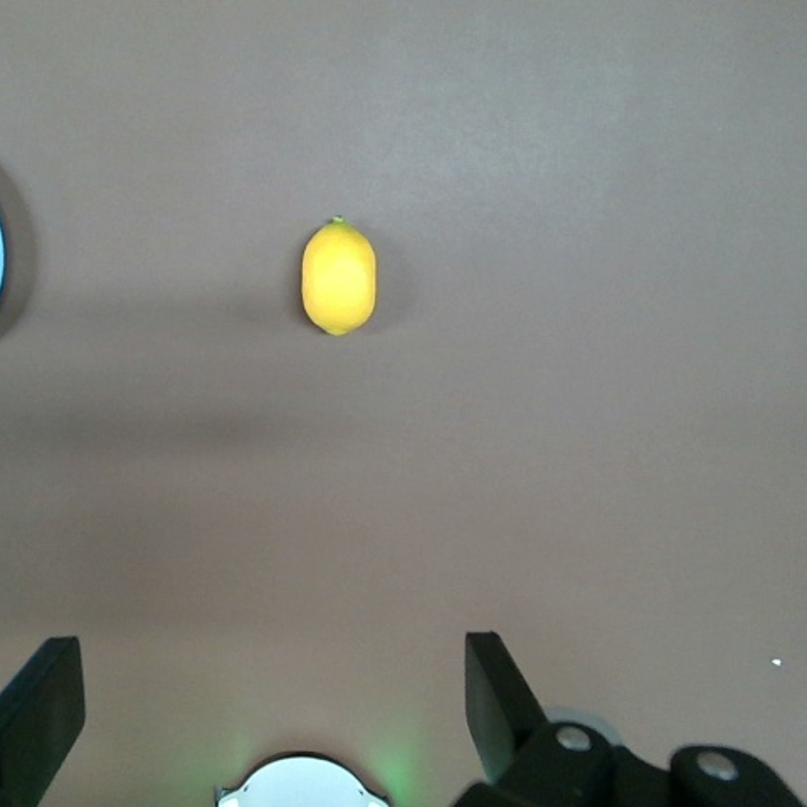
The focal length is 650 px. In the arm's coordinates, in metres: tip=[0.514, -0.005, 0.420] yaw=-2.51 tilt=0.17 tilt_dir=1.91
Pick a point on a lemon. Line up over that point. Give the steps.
Lemon: pixel (338, 256)
Going straight down, the gripper lands at: (323, 344)
Error right in the image ≈ 0.012 m
Error up in the image ≈ 0.076 m
Image right, in the arm's axes = (cos(yaw), sin(yaw)) = (cos(-2.51), sin(-2.51)) = (-0.807, -0.590)
Image up, in the arm's axes = (-sin(yaw), cos(yaw)) = (0.590, -0.807)
Move = error right × image right + error up × image up = 0.012 × (-0.807, -0.590) + 0.076 × (0.590, -0.807) = (0.035, -0.068) m
Target = tip + move = (0.514, -0.005) + (0.035, -0.068) = (0.549, -0.073) m
Length of the move = √(0.035² + (-0.068)²) = 0.076 m
Already lined up (within 0.02 m)? 0.076 ≥ 0.02, so no
